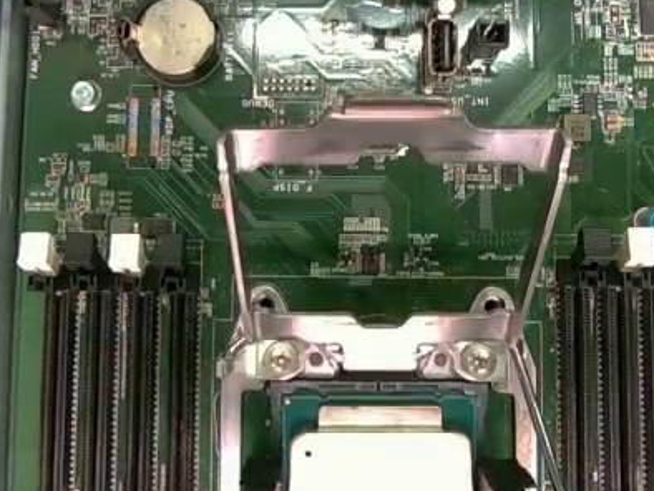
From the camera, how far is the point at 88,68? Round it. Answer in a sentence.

The z-distance from the camera to the point at 88,68 is 17cm.

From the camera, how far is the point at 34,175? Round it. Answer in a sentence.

The z-distance from the camera to the point at 34,175 is 17cm.

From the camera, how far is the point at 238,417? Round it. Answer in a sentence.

The z-distance from the camera to the point at 238,417 is 16cm.

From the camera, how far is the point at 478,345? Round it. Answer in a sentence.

The z-distance from the camera to the point at 478,345 is 16cm.

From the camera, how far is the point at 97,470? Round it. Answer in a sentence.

The z-distance from the camera to the point at 97,470 is 16cm.

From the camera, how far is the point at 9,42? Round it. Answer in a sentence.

The z-distance from the camera to the point at 9,42 is 16cm.

